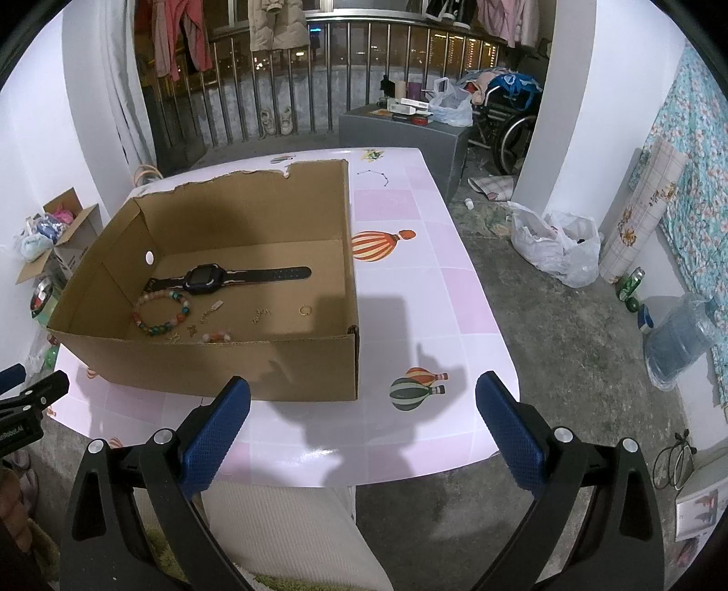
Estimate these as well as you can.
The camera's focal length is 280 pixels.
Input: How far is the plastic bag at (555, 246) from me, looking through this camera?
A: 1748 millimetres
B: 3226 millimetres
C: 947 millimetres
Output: C: 947 millimetres
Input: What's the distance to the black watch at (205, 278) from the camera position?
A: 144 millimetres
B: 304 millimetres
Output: B: 304 millimetres
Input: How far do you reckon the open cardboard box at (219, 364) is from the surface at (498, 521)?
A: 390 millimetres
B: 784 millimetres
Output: B: 784 millimetres
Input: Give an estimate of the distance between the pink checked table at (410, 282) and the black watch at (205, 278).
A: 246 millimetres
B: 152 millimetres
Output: A: 246 millimetres
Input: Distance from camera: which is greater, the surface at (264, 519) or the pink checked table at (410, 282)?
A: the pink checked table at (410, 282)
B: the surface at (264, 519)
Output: A: the pink checked table at (410, 282)
